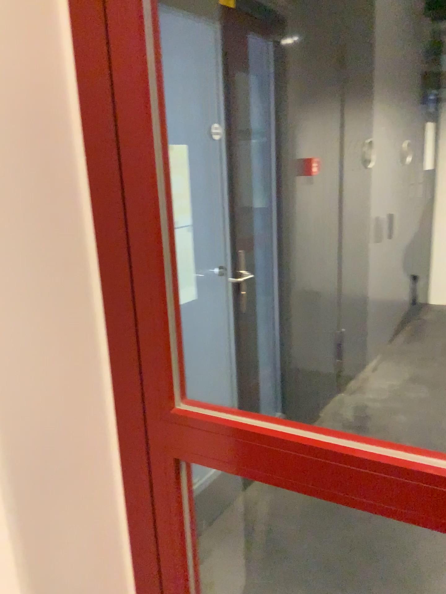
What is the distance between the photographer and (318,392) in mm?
2912

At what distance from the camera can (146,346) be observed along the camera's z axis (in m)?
0.87

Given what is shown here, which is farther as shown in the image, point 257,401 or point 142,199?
point 257,401

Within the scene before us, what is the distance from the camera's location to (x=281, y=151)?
2518mm

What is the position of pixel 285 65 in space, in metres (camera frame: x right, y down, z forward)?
(0.31, -1.11, 2.43)

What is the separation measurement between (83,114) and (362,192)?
8.40 ft

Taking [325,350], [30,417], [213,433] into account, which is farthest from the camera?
[325,350]

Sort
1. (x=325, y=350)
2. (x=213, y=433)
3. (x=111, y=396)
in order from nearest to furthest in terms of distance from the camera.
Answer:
(x=213, y=433) → (x=111, y=396) → (x=325, y=350)

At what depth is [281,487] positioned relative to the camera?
0.80m

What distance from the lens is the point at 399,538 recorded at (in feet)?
6.58

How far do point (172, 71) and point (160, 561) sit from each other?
115cm

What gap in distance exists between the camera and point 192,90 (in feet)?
4.51

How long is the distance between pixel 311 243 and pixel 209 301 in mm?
1366

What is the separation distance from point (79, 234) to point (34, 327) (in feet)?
0.58

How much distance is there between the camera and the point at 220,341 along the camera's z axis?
157cm

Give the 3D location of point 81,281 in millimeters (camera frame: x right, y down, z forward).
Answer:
(-245, -17, 857)

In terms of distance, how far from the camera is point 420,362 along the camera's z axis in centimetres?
375

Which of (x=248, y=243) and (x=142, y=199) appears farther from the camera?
(x=248, y=243)

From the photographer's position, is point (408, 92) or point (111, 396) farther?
point (408, 92)

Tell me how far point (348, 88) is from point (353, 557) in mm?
2549

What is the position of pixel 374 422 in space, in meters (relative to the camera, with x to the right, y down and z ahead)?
(0.90, 0.78, 2.91)

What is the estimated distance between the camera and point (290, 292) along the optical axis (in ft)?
9.07

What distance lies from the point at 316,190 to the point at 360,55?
1051 mm
